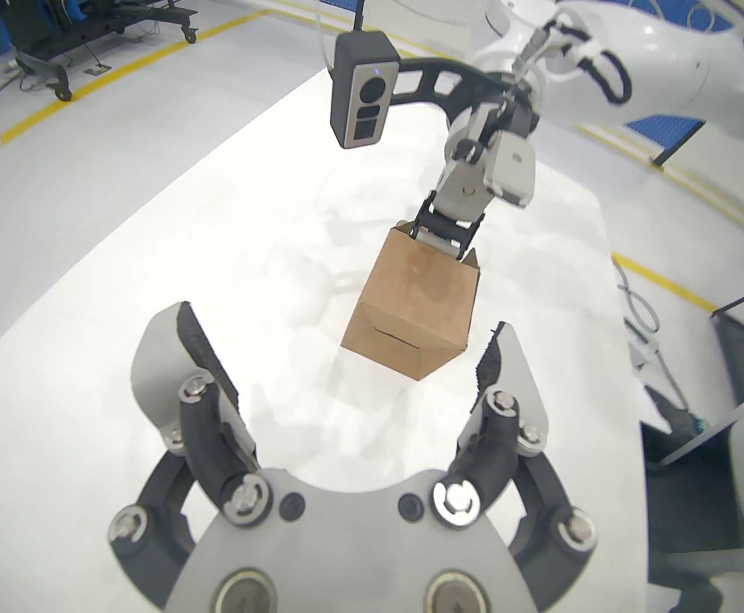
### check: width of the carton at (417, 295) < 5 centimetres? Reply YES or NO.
NO

